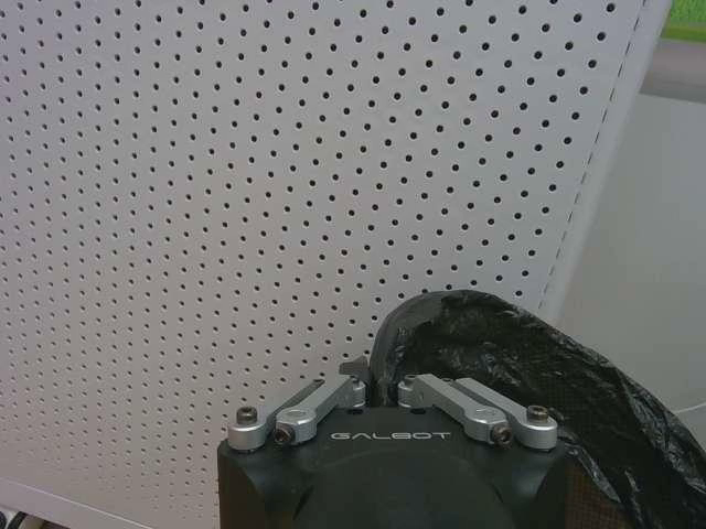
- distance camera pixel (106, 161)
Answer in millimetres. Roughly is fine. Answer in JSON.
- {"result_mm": 404}
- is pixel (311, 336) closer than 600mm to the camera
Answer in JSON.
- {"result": true}
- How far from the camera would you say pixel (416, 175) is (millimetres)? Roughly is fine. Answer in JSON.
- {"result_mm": 357}
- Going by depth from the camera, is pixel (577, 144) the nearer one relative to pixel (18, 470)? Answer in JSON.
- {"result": true}
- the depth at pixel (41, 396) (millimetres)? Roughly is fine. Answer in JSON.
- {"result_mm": 496}
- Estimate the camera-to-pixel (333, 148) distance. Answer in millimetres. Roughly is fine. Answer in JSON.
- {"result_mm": 363}
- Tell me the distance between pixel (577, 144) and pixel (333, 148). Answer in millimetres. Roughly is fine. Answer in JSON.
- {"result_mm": 188}
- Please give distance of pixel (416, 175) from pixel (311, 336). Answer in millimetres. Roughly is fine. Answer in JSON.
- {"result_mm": 176}
